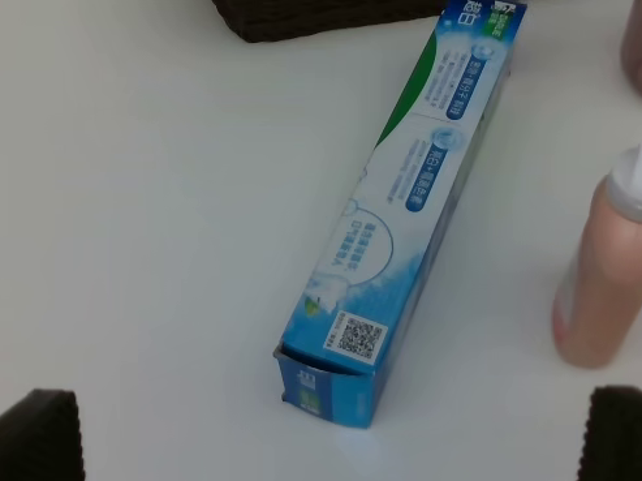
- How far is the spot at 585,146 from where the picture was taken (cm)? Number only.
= 44.0
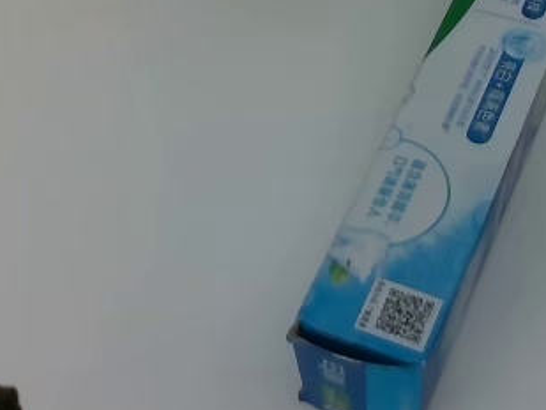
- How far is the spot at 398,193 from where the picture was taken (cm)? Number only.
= 33.7
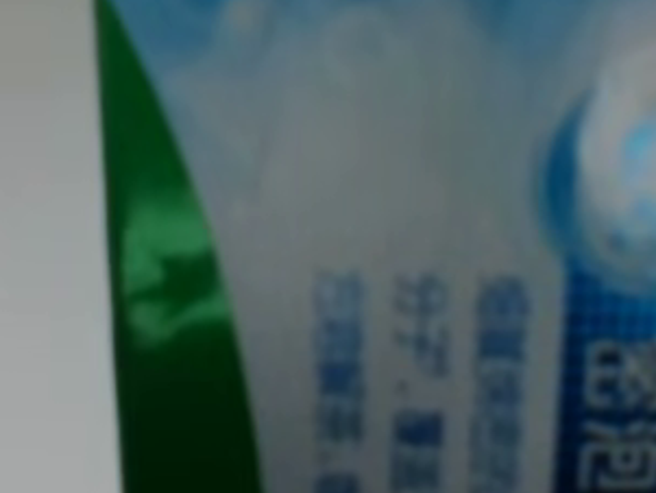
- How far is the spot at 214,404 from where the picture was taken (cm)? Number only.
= 8.1
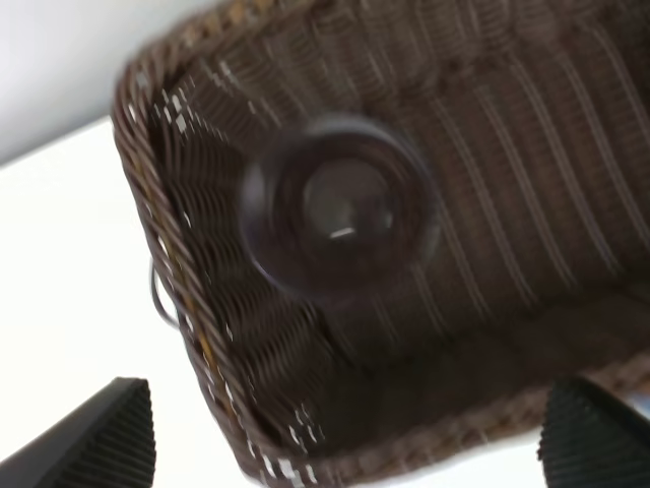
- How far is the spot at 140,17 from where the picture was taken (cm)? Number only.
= 33.4
